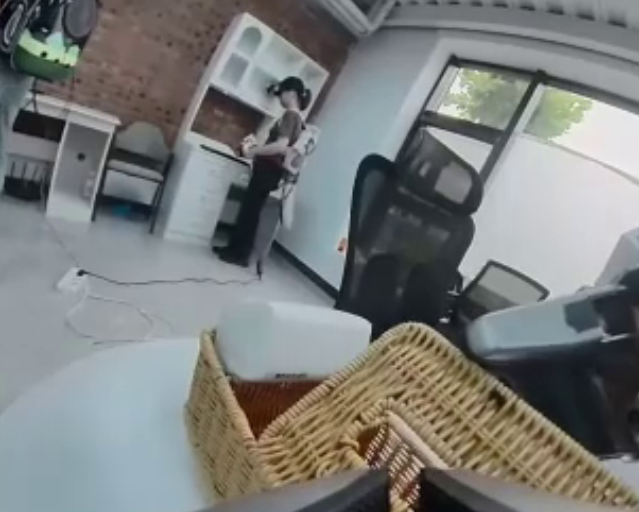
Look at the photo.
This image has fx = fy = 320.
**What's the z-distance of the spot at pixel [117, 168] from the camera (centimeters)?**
~233 centimeters

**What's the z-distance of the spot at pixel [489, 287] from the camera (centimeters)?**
~178 centimeters

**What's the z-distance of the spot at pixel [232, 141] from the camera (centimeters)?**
~313 centimeters

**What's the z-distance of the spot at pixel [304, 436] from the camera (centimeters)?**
~17 centimeters

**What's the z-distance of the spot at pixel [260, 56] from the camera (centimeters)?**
~266 centimeters

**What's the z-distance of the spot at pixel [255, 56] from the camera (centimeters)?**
~264 centimeters

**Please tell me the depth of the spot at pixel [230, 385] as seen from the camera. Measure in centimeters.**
~23 centimeters

